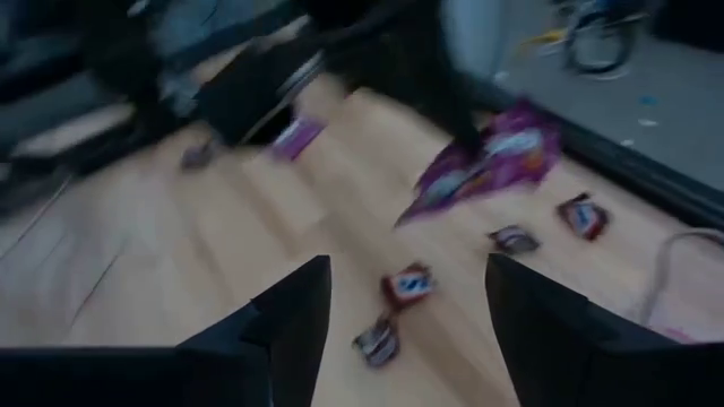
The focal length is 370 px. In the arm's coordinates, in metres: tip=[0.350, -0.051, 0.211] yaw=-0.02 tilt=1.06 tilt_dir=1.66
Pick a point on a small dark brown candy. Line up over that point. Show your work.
Small dark brown candy: at (516, 242)
Going straight down, the gripper lands: below the picture
Error right in the picture ≈ 0.092 m
Error up in the picture ≈ 0.136 m
Picture right, in the arm's axes = (cos(yaw), sin(yaw)) = (cos(-0.02), sin(-0.02)) = (1.000, -0.020)
Picture up, in the arm's axes = (-sin(yaw), cos(yaw)) = (0.020, 1.000)
Move = error right * picture right + error up * picture up = 0.092 * (1.000, -0.020) + 0.136 * (0.020, 1.000) = (0.095, 0.134) m
Target = tip + move = (0.350, -0.051) + (0.095, 0.134) = (0.445, 0.083) m
Distance to move = sqrt(0.095^2 + 0.134^2) = 0.164 m
Already lined up (within 0.02 m)? 0.164 >= 0.02, so no
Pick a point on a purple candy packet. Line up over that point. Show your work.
Purple candy packet: at (522, 140)
Going straight down, the gripper lands: below the picture
Error right in the picture ≈ 0.058 m
Error up in the picture ≈ 0.080 m
Picture right, in the arm's axes = (cos(yaw), sin(yaw)) = (cos(-0.02), sin(-0.02)) = (1.000, -0.020)
Picture up, in the arm's axes = (-sin(yaw), cos(yaw)) = (0.020, 1.000)
Move = error right * picture right + error up * picture up = 0.058 * (1.000, -0.020) + 0.080 * (0.020, 1.000) = (0.060, 0.079) m
Target = tip + move = (0.350, -0.051) + (0.060, 0.079) = (0.410, 0.028) m
Distance to move = sqrt(0.060^2 + 0.079^2) = 0.099 m
Already lined up (within 0.02 m)? 0.099 >= 0.02, so no
